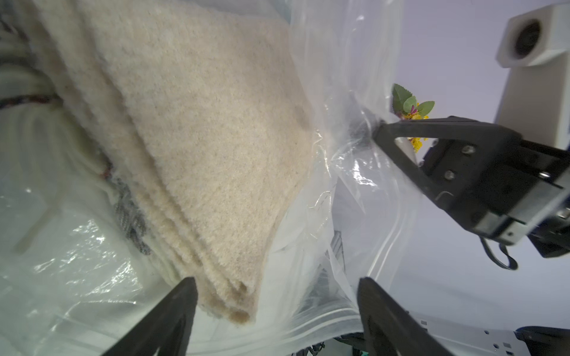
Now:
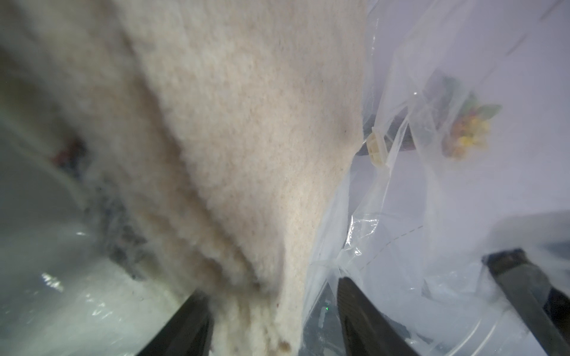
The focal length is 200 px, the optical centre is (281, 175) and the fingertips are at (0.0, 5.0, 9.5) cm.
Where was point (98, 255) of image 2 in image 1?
[121, 238]
